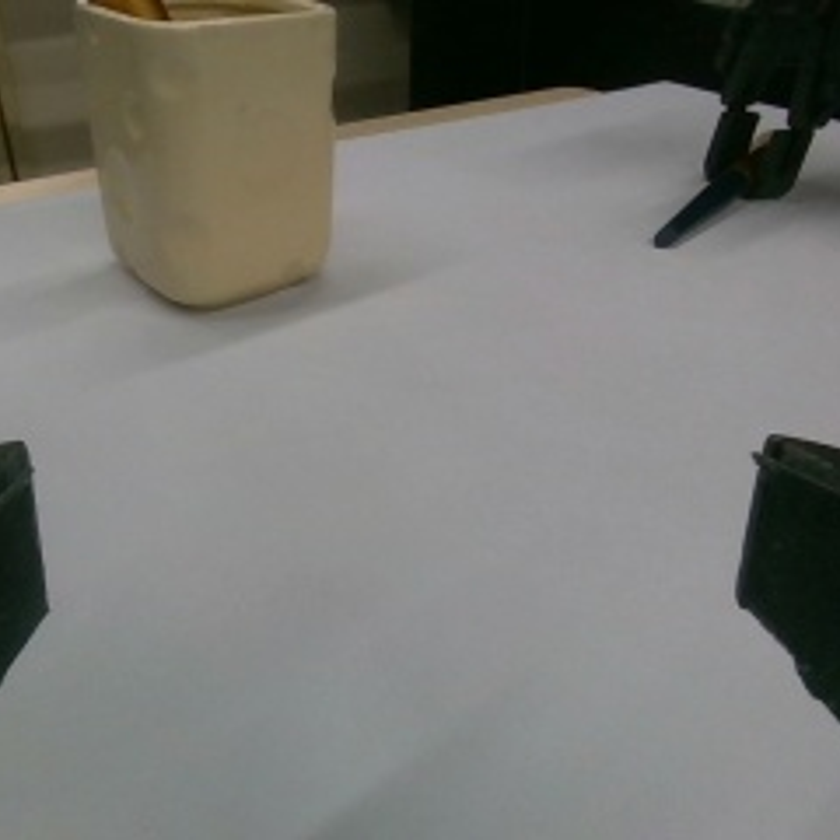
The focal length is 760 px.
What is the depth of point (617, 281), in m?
0.345
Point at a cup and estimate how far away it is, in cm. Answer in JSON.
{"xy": [211, 148], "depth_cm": 27.2}
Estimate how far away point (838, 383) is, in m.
0.278
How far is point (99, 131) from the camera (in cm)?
30.0
